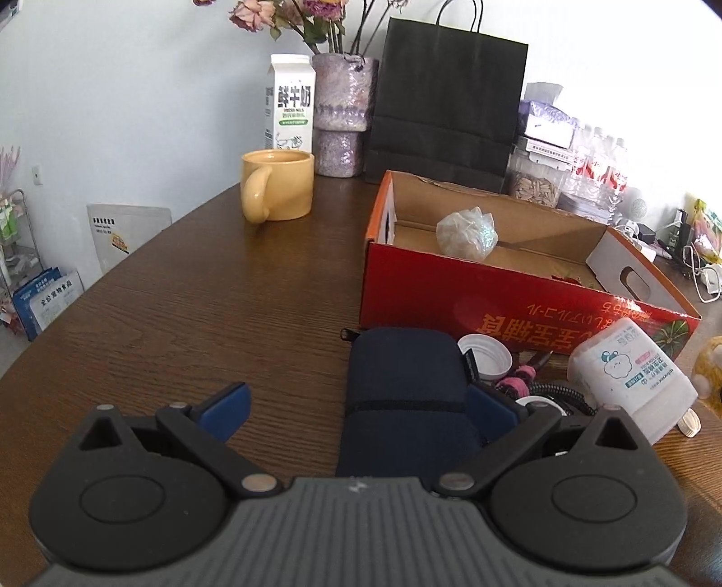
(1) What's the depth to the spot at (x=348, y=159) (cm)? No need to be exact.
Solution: 60 centimeters
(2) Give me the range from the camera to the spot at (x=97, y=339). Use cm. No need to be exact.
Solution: 20 centimeters
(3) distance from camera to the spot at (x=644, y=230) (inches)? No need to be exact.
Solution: 23 inches
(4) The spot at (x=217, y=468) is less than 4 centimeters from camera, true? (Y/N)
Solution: N
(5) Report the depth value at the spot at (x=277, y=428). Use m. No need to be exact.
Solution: 0.17 meters
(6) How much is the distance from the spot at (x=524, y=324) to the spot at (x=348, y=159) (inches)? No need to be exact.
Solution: 19 inches
